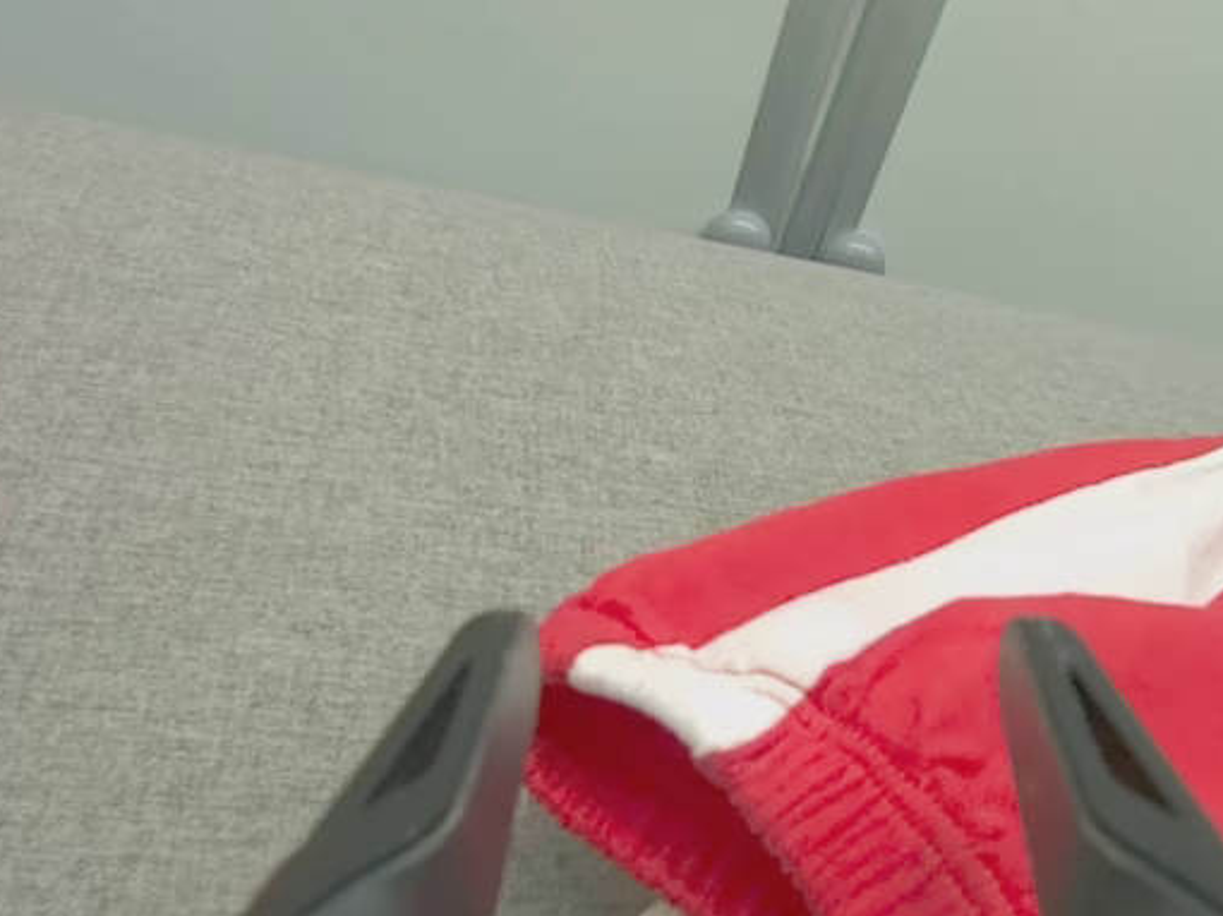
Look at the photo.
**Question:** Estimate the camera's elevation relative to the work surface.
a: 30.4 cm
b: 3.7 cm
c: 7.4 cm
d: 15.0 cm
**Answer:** d: 15.0 cm

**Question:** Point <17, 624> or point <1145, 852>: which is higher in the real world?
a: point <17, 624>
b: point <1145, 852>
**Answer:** b: point <1145, 852>

